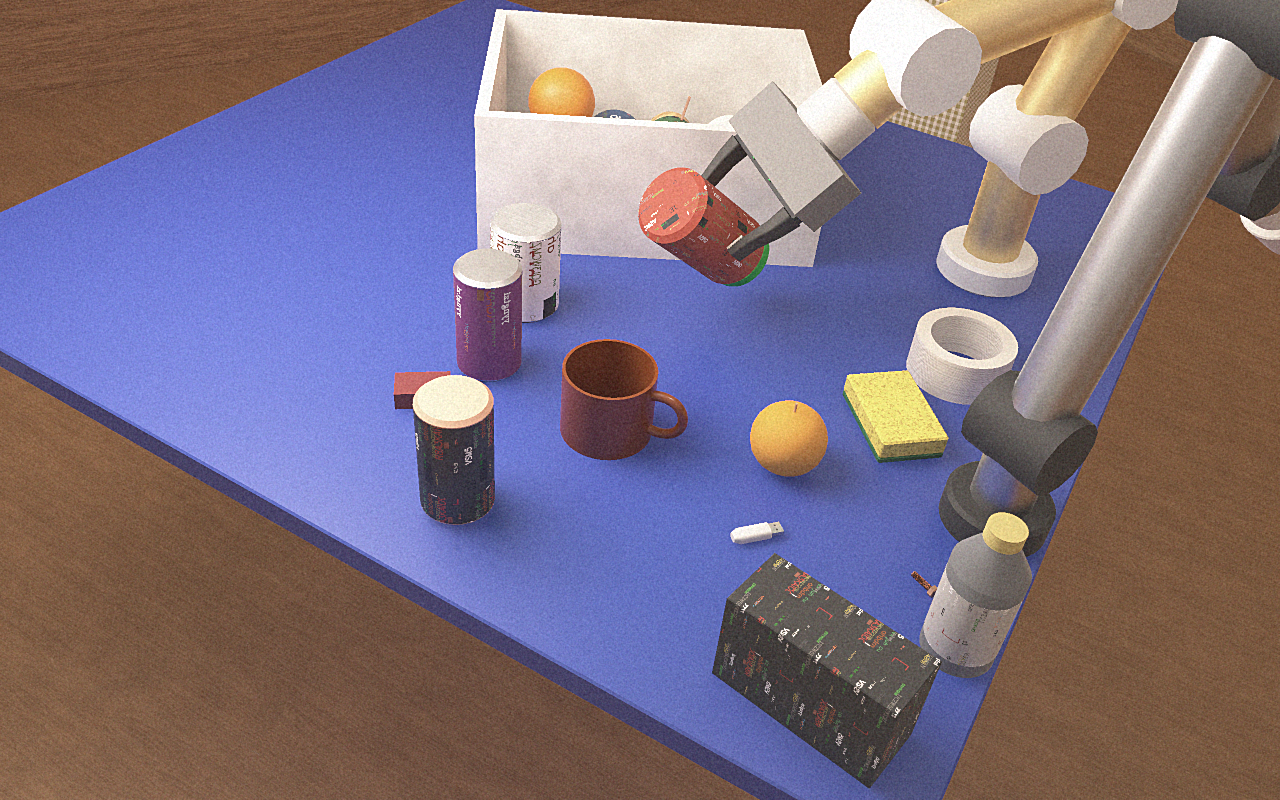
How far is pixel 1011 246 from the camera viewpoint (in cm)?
127.8

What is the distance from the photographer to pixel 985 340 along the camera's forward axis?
118.3cm

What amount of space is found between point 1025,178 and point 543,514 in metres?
0.65

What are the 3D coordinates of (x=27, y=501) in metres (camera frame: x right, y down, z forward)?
(-1.081, 0.179, 1.937)

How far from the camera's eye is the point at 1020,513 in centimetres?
96.8

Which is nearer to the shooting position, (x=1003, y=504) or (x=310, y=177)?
(x=1003, y=504)

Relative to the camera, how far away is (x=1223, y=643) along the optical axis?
1900mm

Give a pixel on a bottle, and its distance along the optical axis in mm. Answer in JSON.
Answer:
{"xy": [978, 598], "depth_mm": 820}

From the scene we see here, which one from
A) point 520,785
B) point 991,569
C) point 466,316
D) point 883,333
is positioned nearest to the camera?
point 991,569

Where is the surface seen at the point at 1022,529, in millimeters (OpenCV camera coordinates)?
(282, 95, 808)

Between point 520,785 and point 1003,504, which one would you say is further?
point 520,785

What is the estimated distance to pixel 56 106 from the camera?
302.8 cm

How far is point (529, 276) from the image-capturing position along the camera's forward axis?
1.15m

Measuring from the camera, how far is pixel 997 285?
1.28 meters

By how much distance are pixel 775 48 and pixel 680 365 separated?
1.727ft

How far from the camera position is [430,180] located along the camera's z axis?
1.40 meters

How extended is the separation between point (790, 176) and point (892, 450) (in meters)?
0.28

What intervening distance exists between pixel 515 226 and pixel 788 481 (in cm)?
38.3
